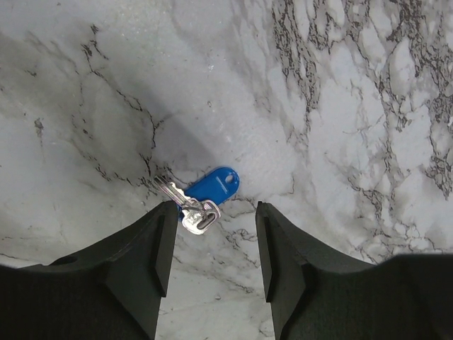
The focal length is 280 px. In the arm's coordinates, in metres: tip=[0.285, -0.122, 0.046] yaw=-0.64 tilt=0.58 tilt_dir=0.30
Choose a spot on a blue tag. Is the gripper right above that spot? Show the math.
Blue tag: pixel (219, 185)
Going straight down, the gripper lands at: (200, 184)
Gap right in the picture ≈ 0.013 m
Gap up in the picture ≈ -0.004 m
Picture right, in the arm's axes = (cos(yaw), sin(yaw)) = (cos(-0.64), sin(-0.64)) = (0.802, -0.597)
Picture up, in the arm's axes = (-sin(yaw), cos(yaw)) = (0.597, 0.802)
Move = gap right · picture right + gap up · picture up = 0.013 · (0.802, -0.597) + (-0.004) · (0.597, 0.802) = (0.008, -0.011) m
New position = tip + move = (0.285, -0.122) + (0.008, -0.011) = (0.293, -0.133) m
Distance to move = √(0.008² + (-0.011)²) = 0.014 m
Lined up (within 0.02 m)? 0.014 < 0.02, so yes
